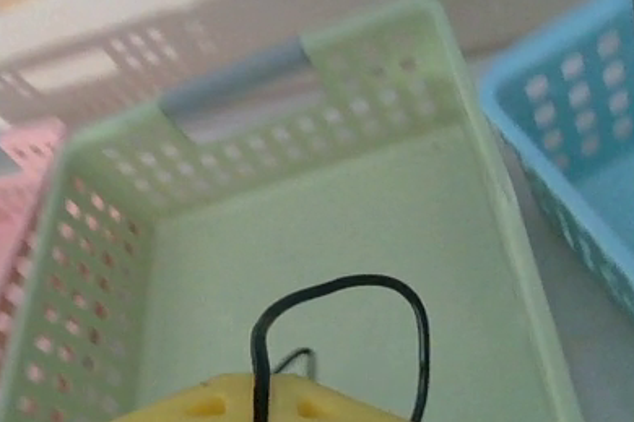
[request] how far do the fingers have to go forward to get to the green basket seen at [88, 309]
[reply] 18.3 centimetres
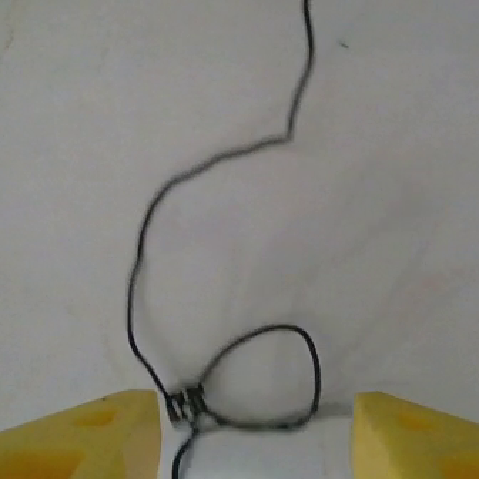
[request] how far do the fingers have to go forward to get to the tiny wound knot seen at [190, 407]
[reply] 6.7 centimetres
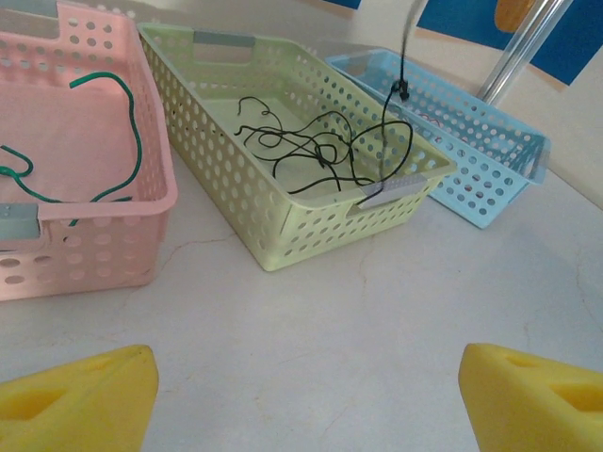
[request] how far do the fingers have to go forward to get to the green basket seen at [301, 221]
[reply] 16.3 centimetres
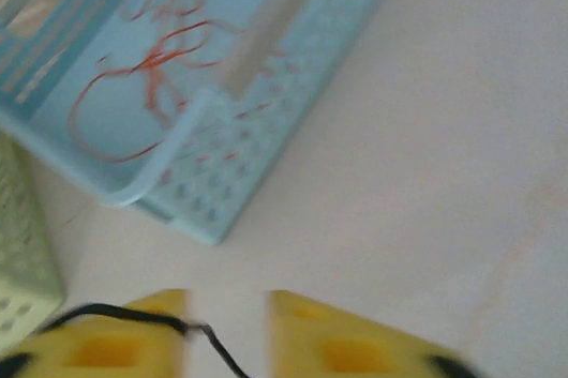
[request] how far do the fingers have to go forward to get to the blue basket seen at [247, 160]
[reply] 12.9 centimetres
